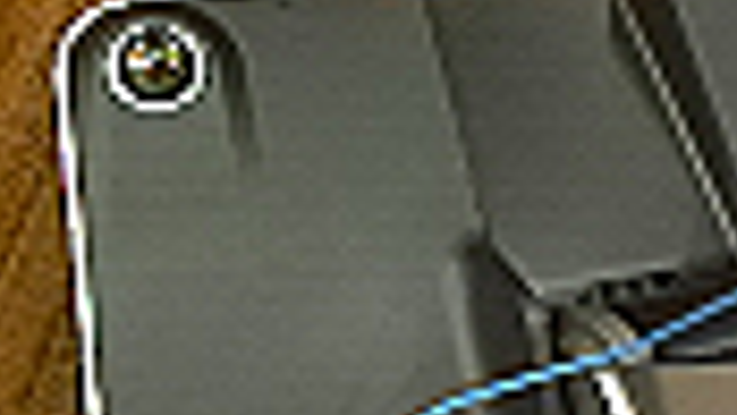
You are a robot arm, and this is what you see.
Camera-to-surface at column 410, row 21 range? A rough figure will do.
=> ~482 millimetres.
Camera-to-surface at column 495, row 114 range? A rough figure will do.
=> ~519 millimetres.
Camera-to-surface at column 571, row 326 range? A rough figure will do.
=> ~403 millimetres.
